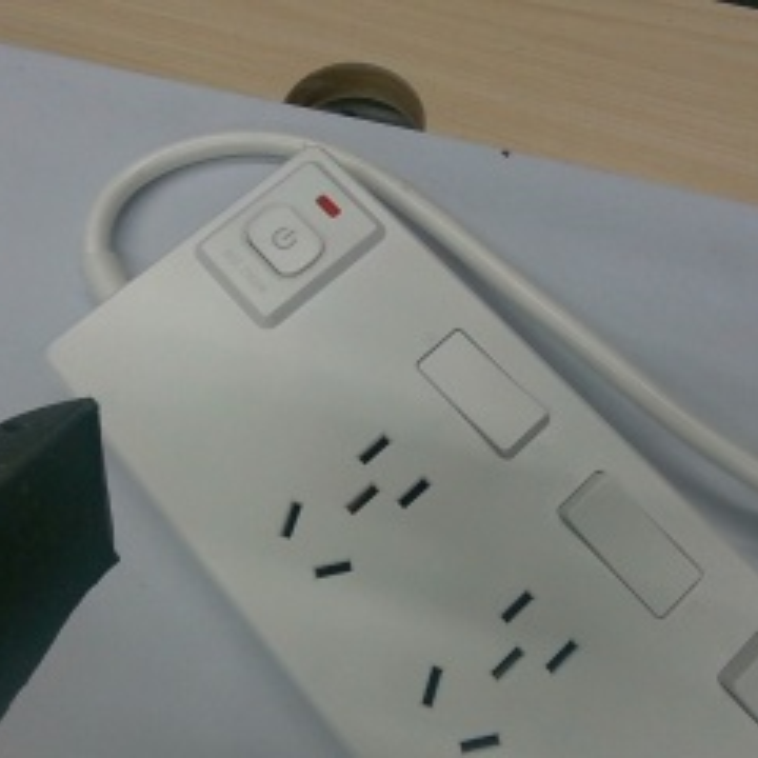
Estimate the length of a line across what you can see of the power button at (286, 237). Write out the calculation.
Physical span ≈ 1.2 cm
Edges: (265, 258), (301, 223)
Span in pixels = √((301 - 265)² + (258 - 223)²) = 50 px
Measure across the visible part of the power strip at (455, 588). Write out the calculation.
Physical span ≈ 8.3 cm
Edges: (329, 718), (610, 432)
Span in pixels = √((610 - 329)² + (718 - 432)²) = 401 px
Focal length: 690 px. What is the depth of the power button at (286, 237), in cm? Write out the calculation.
Distance = focal length · physical span / span in pixels = 690 · 1.2 / 50 = 16.6 cm
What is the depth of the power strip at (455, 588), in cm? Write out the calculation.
Distance = focal length · physical span / span in pixels = 690 · 8.3 / 401 = 14.3 cm
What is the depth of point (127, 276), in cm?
19.0
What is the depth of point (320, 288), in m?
0.16
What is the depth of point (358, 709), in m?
0.14
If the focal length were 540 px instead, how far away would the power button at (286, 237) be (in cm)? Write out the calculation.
Distance = focal length · physical span / span in pixels = 540 · 1.2 / 50 = 13.0 cm
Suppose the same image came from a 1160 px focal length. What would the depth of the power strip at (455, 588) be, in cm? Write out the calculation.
Distance = focal length · physical span / span in pixels = 1160 · 8.3 / 401 = 24.0 cm
